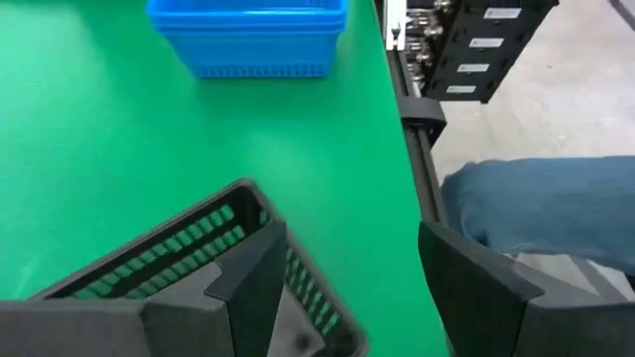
Operator: How far from the camera would you say point x=433, y=31 is? Give it in centimeters.
Robot: 46.5 centimeters
Operator: How far is it from point x=139, y=96 over to point x=549, y=49? Give it in centimeters.
Robot: 178.7 centimeters
Operator: From this vantage point, how far off is point x=602, y=103? Give it in centimeters.
Robot: 130.3 centimeters
Operator: Which has the larger depth value, point x=443, y=313 or point x=211, y=89?
Robot: Point x=211, y=89
Operator: Between point x=215, y=161 and point x=602, y=103, how far is it? Give it in centimeters.
Robot: 165.6 centimeters
Operator: Farther one, point x=549, y=49 or point x=215, y=161?
Robot: Point x=549, y=49
Operator: How far from the camera would you say point x=139, y=96 is? Give it in centimeters.
Robot: 28.2 centimeters
